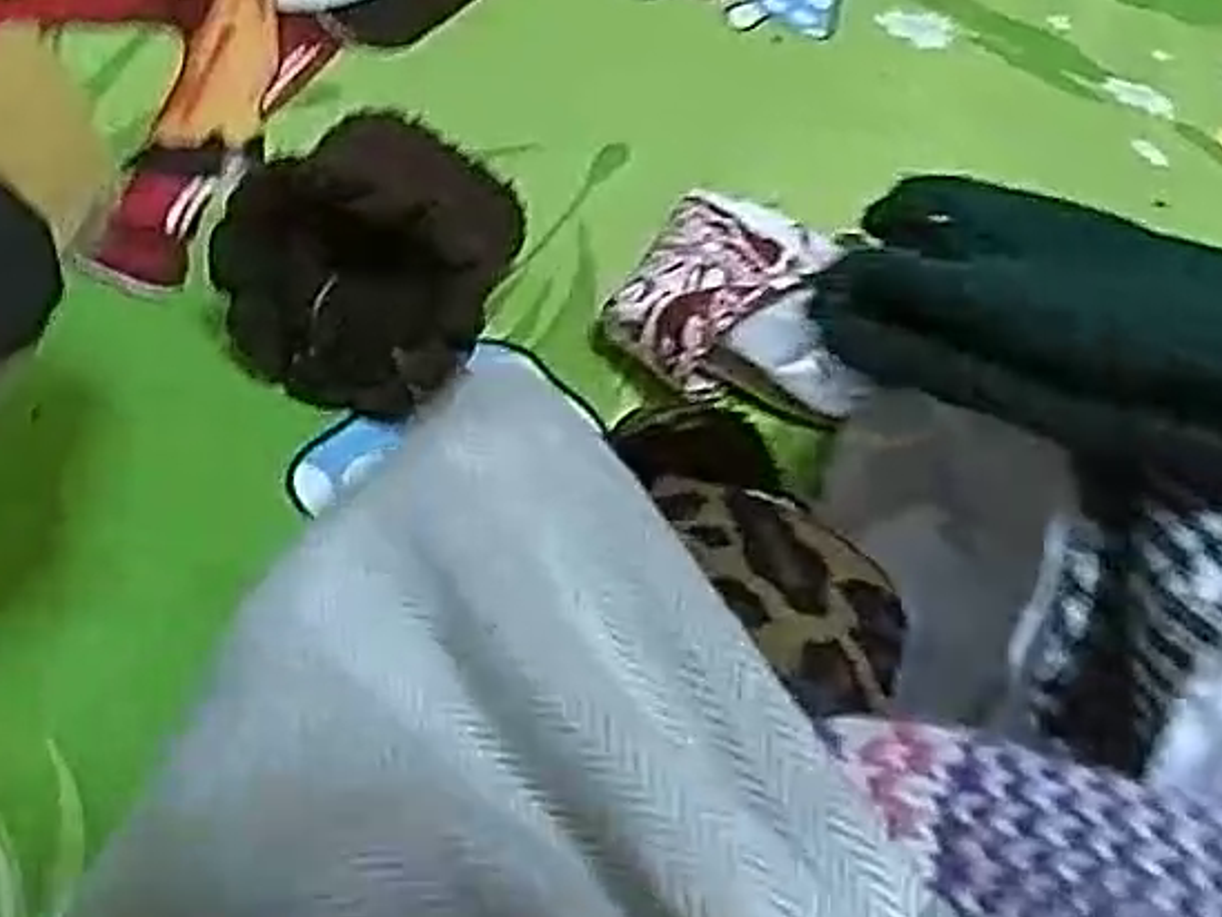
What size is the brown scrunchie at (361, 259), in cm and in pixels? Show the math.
Physical span ≈ 5.1 cm
Opposite edges: (284, 389), (431, 132)
Span in the image = √((431 − 284)² + (389 − 132)²) = 296 px
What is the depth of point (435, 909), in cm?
12.8
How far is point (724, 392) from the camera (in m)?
0.234
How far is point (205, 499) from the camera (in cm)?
21.8
